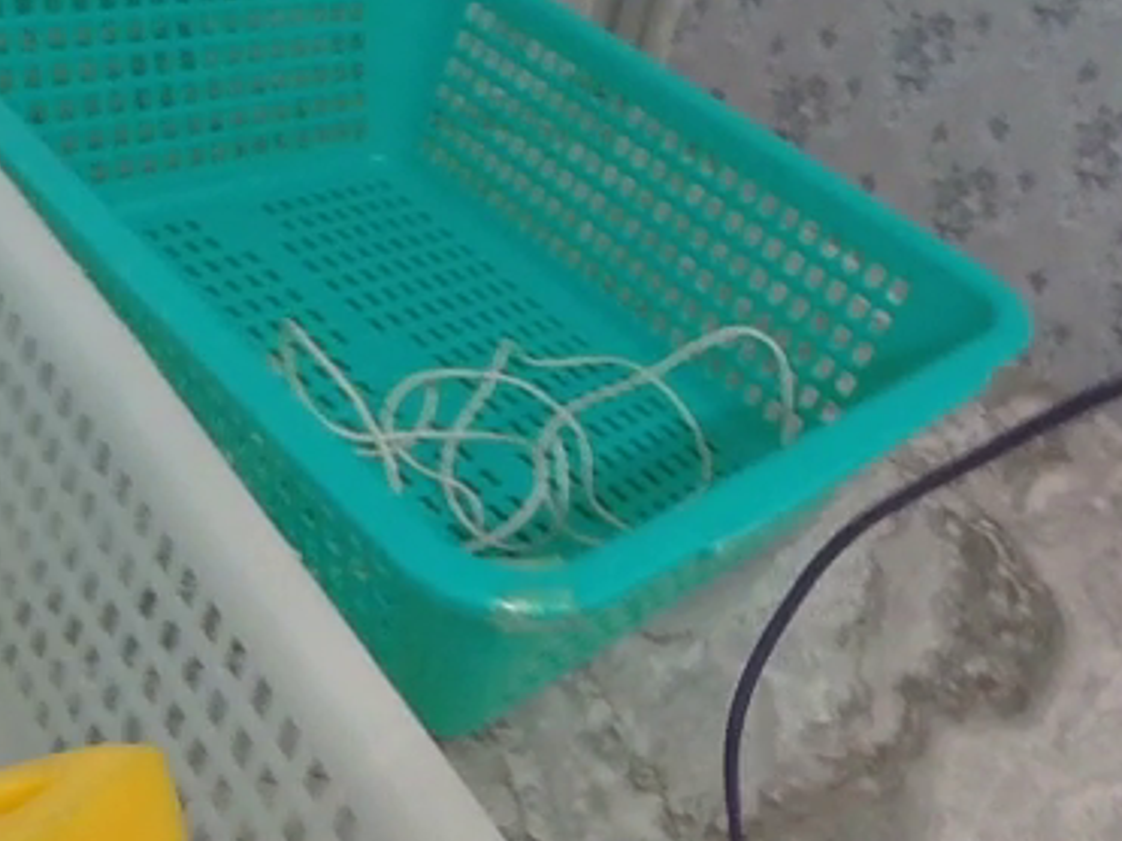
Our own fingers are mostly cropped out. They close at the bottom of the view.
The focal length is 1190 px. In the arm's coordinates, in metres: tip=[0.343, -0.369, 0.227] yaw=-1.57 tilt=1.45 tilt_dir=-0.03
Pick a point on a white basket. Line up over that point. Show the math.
White basket: at (55, 549)
Where the gripper would land: below the picture
Gap right in the picture ~ -0.108 m
Gap up in the picture ~ 0.146 m
Picture right, in the arm's axes = (cos(yaw), sin(yaw)) = (cos(-1.57), sin(-1.57)) = (0.001, -1.000)
Picture up, in the arm's axes = (-sin(yaw), cos(yaw)) = (1.000, 0.001)
Move = gap right * picture right + gap up * picture up = -0.108 * (0.001, -1.000) + 0.146 * (1.000, 0.001) = (0.146, 0.108) m
Goal = tip + move = (0.343, -0.369) + (0.146, 0.108) = (0.489, -0.261) m
Distance to move = sqrt(0.146**2 + 0.108**2) = 0.182 m
Already lined up (within 0.02 m)? 0.182 >= 0.02, so no
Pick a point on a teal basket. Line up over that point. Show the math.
Teal basket: at (721, 246)
Where the gripper would land: below the picture
Gap right in the picture ~ 0.060 m
Gap up in the picture ~ 0.370 m
Picture right, in the arm's axes = (cos(yaw), sin(yaw)) = (cos(-1.57), sin(-1.57)) = (0.001, -1.000)
Picture up, in the arm's axes = (-sin(yaw), cos(yaw)) = (1.000, 0.001)
Move = gap right * picture right + gap up * picture up = 0.060 * (0.001, -1.000) + 0.370 * (1.000, 0.001) = (0.370, -0.060) m
Goal = tip + move = (0.343, -0.369) + (0.370, -0.060) = (0.713, -0.429) m
Distance to move = sqrt(0.370**2 + (-0.060)**2) = 0.375 m
Already lined up (within 0.02 m)? 0.375 >= 0.02, so no
